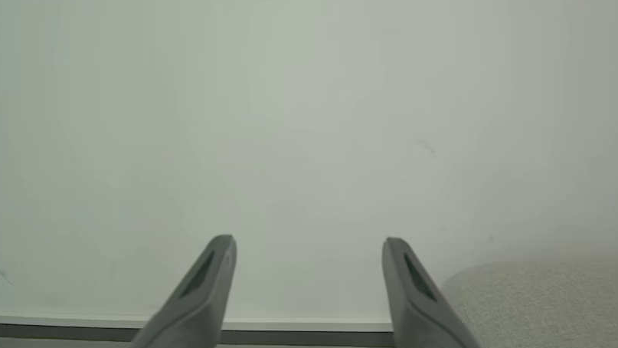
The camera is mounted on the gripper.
Looking at point column 587, row 276 and point column 610, row 54, what sits nearer the lens is point column 587, row 276.
The camera is separated from point column 152, row 125 by 66.9 cm.
In camera coordinates, point column 364, row 346 has a depth of 75.5 cm.
Point column 344, row 296 has a depth from the camera of 72.6 cm.
Point column 186, row 102 is at a depth of 65.1 cm.
Along the camera's viewing axis, point column 27, row 155 is 70.9 cm out.
